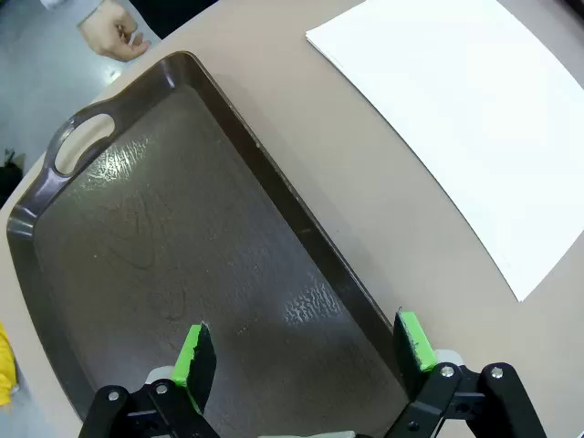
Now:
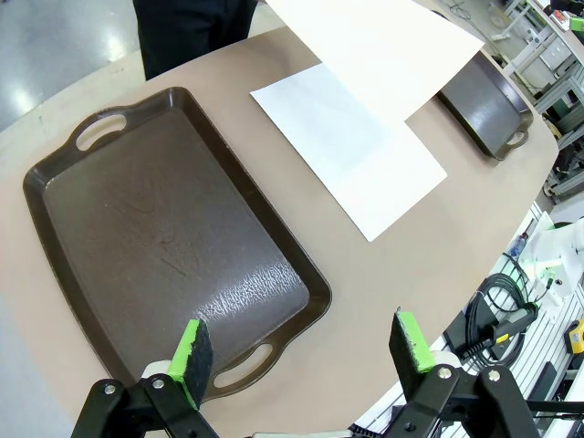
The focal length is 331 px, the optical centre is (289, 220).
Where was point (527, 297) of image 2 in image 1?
out of view
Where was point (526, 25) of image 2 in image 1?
out of view
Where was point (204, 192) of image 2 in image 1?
[230, 230]
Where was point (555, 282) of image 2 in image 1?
out of view
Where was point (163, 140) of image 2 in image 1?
[165, 141]
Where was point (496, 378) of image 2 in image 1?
on the gripper
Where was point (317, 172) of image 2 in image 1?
[437, 174]
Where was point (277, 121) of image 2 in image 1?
[358, 80]
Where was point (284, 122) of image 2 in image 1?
[370, 81]
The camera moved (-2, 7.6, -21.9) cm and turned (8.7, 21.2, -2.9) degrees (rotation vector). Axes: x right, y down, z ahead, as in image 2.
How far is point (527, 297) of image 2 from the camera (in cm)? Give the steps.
In image 1: out of view, so can't triangulate
Depth by eye ~ 67.4 cm
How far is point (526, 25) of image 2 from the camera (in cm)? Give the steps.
In image 1: out of view, so can't triangulate
Depth by eye ~ 299.1 cm
